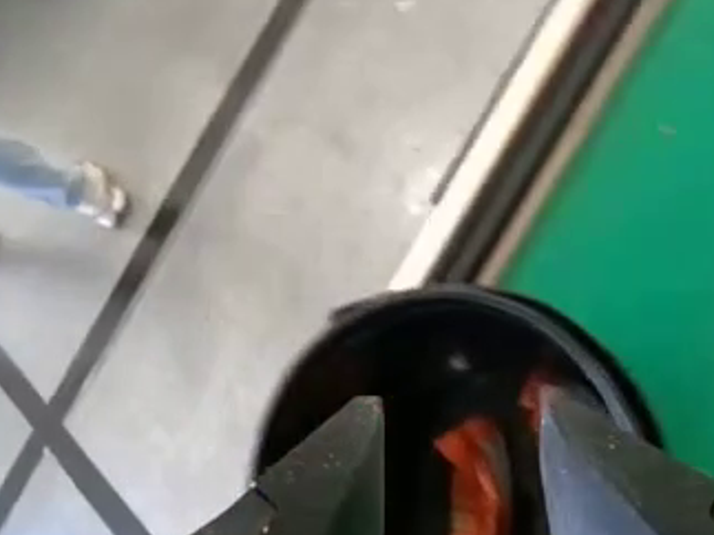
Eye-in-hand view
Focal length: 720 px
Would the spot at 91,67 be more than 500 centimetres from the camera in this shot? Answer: no
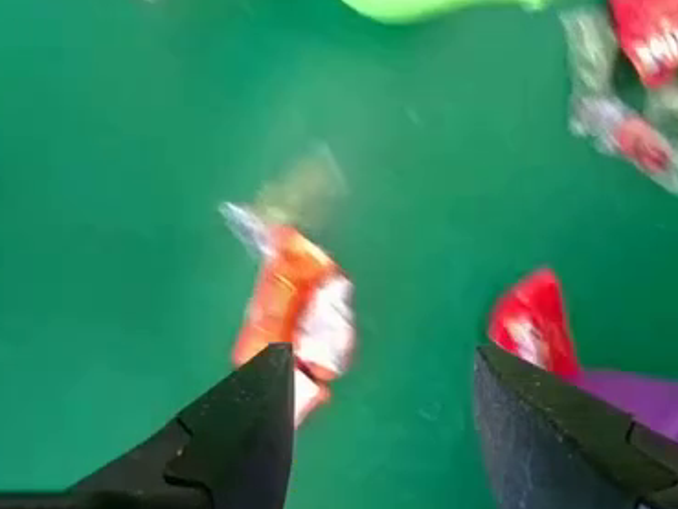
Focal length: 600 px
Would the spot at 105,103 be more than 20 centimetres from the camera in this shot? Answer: yes
